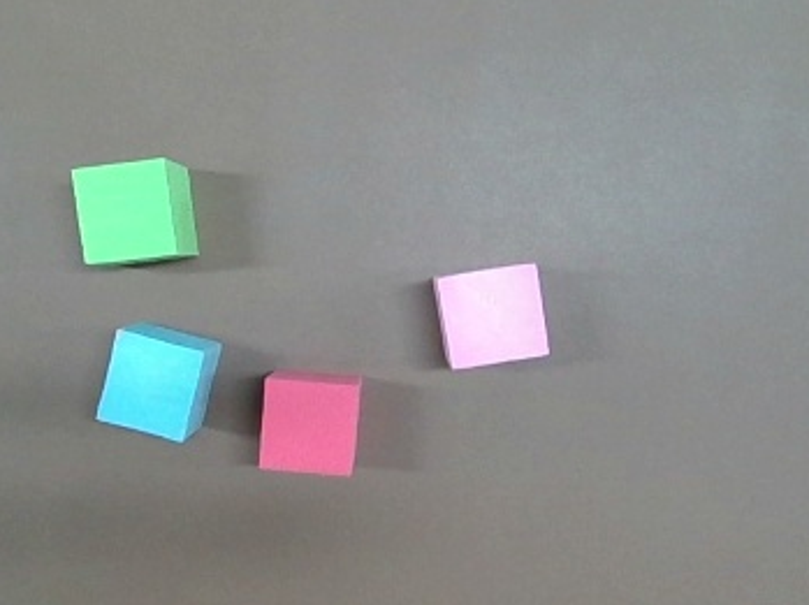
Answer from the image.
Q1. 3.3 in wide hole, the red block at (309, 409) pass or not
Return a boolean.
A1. true

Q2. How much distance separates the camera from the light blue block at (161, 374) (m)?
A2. Somewhere near 0.573 m.

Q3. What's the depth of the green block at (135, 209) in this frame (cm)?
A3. Its depth is about 55.6 cm.

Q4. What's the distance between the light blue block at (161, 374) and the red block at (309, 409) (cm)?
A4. About 9.7 cm.

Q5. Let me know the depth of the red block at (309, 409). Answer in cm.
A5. Roughly 57.4 cm from the viewpoint.

